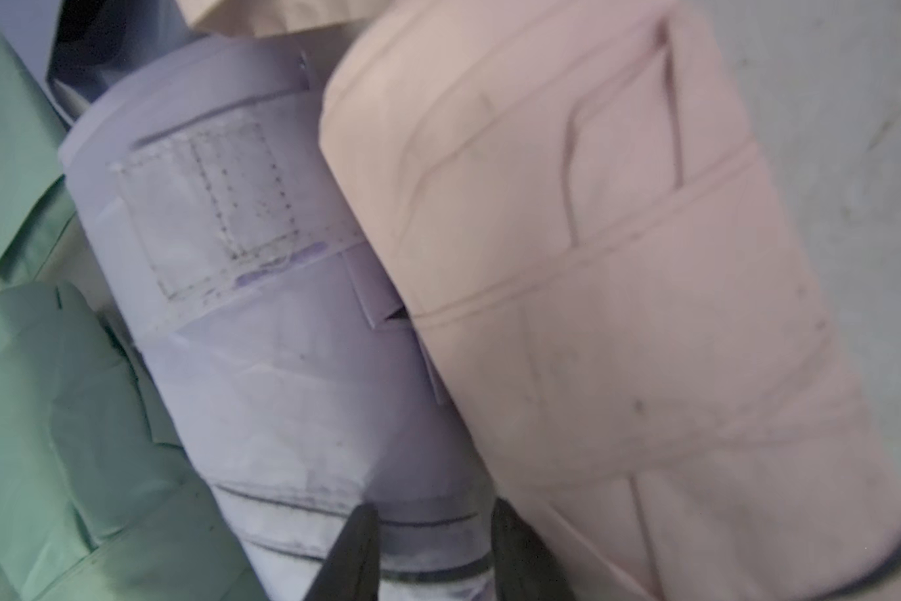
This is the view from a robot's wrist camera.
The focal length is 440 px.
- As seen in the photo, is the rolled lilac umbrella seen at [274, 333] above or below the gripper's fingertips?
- above
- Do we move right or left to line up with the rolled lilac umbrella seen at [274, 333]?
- left
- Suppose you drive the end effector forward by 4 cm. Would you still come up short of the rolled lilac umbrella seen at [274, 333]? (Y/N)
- N
